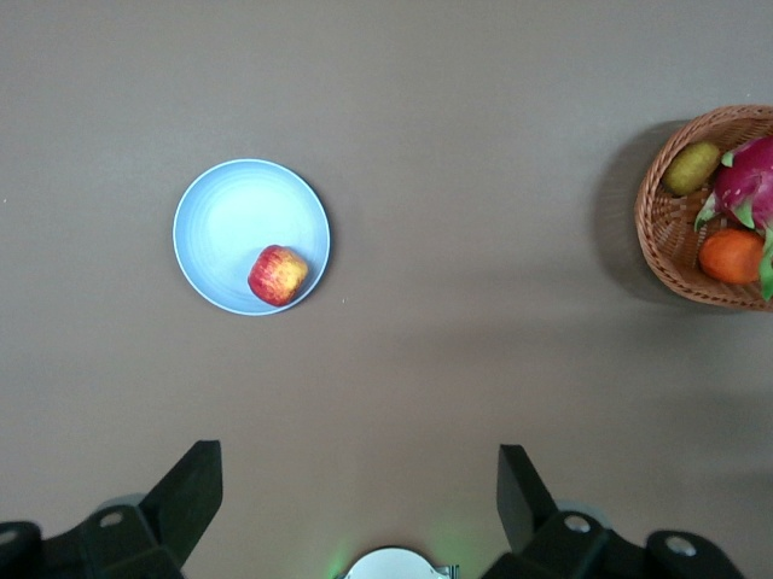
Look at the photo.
Operator: Suppose the yellow-green fruit at (696, 162) is moved to where the apple now sits. Which way does it go in the image, left or right?
Robot: Left.
Operator: If this photo were printed on thin paper and held up to a light, would the yellow-green fruit at (696, 162) look to the right or left of the apple when seen from the front?
Robot: Right.
Operator: If the oval wicker basket at (669, 241) gets towed away from the middle of the image, which side goes last, left or right?
Robot: Left.
Operator: Should the robot plan a wider path for the apple than for the blue plate at (248, 205)?
Robot: No.
Operator: If a loop walks image rows from top to bottom, which of the apple or the yellow-green fruit at (696, 162) does it hit first?
Robot: The yellow-green fruit.
